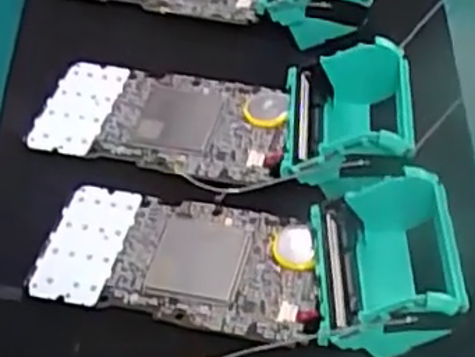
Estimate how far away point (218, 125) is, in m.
0.365
